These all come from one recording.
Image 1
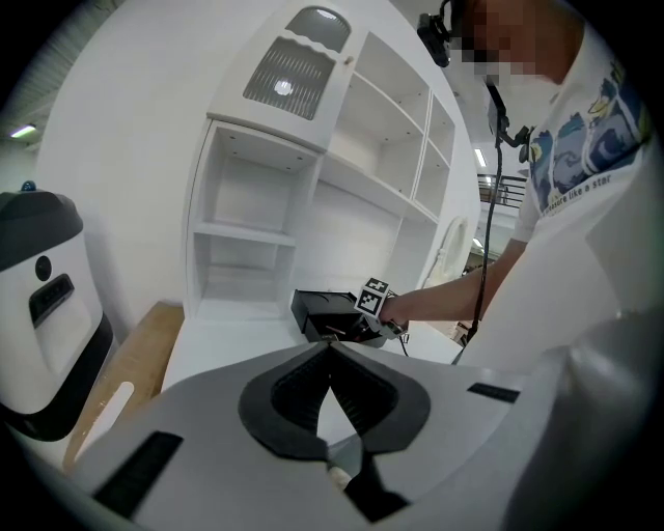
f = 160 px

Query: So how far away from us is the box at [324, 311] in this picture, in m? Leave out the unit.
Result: 0.472
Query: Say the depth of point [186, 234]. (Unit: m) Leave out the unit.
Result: 0.275
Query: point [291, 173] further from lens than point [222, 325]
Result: Yes.
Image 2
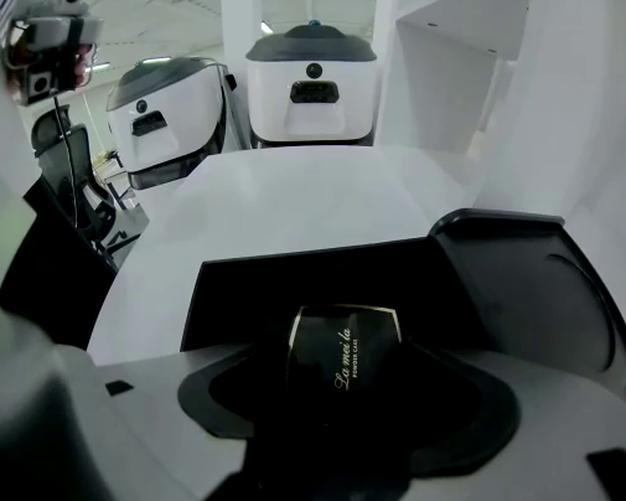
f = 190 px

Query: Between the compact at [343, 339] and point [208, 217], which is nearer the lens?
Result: compact at [343, 339]
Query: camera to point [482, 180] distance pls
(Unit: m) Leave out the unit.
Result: 0.234
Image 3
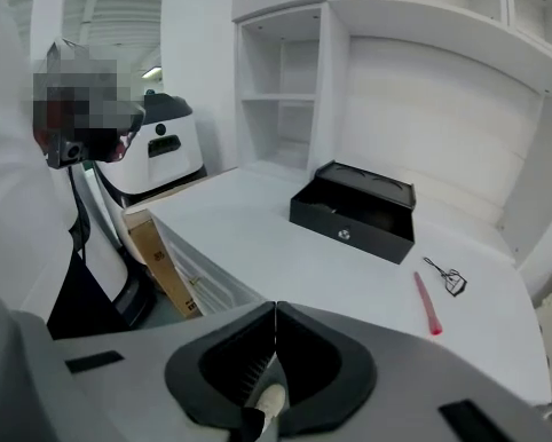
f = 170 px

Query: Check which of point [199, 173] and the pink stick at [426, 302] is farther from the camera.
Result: point [199, 173]
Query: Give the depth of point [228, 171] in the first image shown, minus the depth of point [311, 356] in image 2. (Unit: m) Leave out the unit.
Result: 0.338
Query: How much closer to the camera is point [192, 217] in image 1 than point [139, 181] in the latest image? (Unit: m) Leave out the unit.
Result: 0.365
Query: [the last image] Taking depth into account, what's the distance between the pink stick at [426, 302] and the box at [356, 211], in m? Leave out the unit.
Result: 0.246
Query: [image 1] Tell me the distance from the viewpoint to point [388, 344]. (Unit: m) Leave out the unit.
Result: 0.485
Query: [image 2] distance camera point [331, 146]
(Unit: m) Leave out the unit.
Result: 0.354
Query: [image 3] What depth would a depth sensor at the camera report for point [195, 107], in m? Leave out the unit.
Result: 0.974
